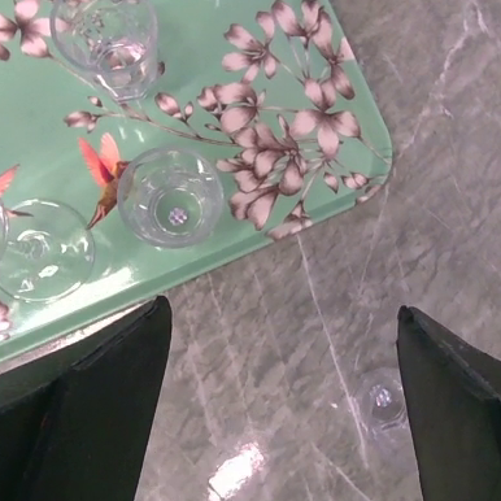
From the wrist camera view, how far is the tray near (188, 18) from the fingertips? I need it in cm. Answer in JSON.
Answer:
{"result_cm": 32.9}
